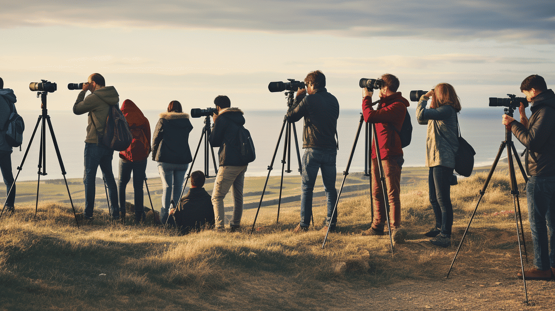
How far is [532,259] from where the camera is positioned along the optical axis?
239 inches

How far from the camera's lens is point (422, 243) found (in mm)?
6575

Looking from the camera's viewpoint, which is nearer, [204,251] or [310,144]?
[204,251]

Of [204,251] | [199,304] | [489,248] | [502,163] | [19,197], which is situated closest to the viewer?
[199,304]

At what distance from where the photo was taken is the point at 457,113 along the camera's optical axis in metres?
6.50

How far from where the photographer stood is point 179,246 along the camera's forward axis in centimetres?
561

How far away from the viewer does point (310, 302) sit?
4778mm

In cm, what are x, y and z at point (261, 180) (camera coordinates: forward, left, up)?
(5251, 188, -285)

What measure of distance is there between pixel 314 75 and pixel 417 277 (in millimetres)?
3179

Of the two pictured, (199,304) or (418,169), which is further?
(418,169)

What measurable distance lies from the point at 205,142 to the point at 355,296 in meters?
4.27

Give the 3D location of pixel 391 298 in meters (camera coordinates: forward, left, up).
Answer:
(4.98, -1.21, -1.52)

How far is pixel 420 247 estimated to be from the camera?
6.46m

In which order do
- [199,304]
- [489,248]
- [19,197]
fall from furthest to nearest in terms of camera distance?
1. [19,197]
2. [489,248]
3. [199,304]

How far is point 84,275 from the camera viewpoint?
480cm

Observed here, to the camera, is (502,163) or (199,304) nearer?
(199,304)

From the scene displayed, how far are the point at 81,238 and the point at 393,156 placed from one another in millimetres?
4415

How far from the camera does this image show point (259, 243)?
6.33 metres

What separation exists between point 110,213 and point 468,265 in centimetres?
571

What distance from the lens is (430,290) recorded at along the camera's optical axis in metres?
5.19

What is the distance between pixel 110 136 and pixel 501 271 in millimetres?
5770

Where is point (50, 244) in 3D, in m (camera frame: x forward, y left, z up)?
(5.44, 2.69, -1.06)

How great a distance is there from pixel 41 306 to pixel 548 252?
5405mm
